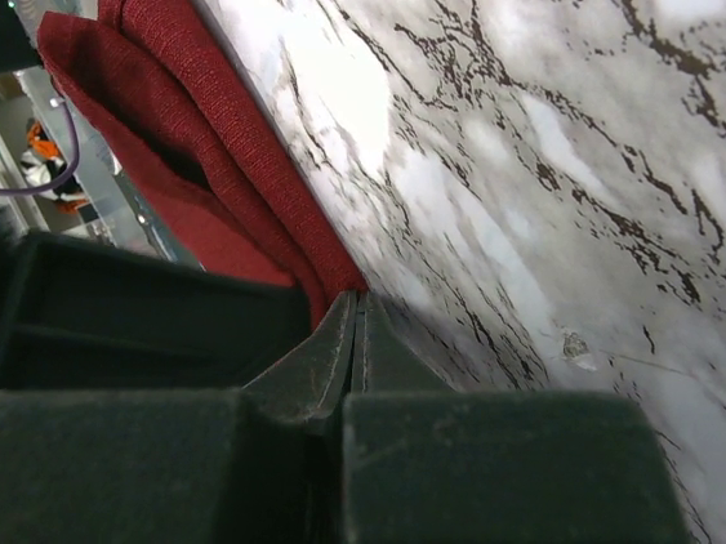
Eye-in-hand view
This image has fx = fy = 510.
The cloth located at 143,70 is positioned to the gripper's left.
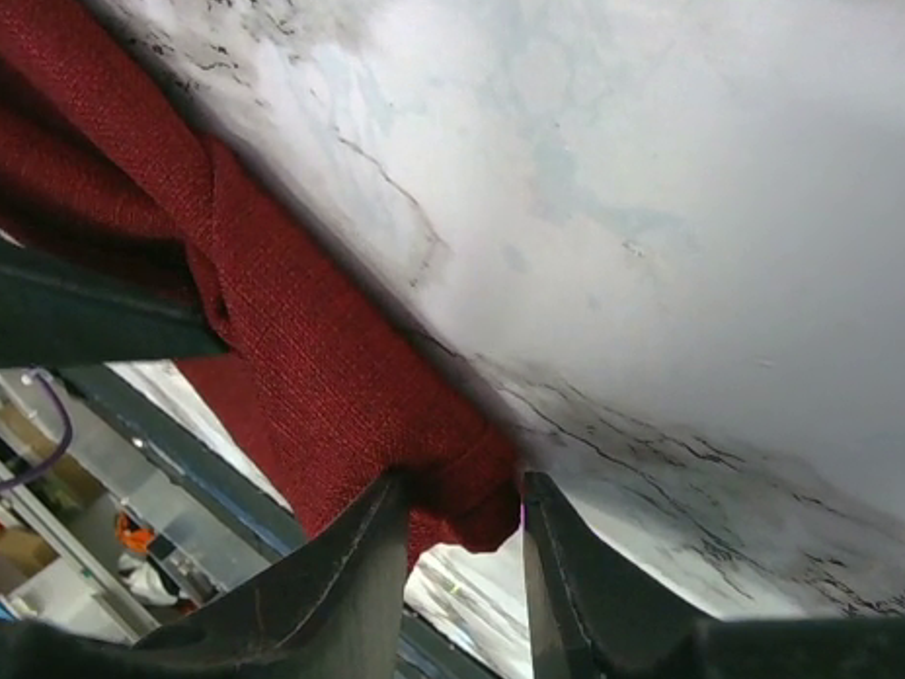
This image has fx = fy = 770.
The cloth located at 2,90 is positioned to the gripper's left.
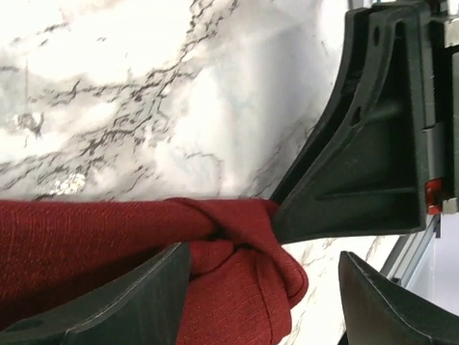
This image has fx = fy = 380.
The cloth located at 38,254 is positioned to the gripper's left.
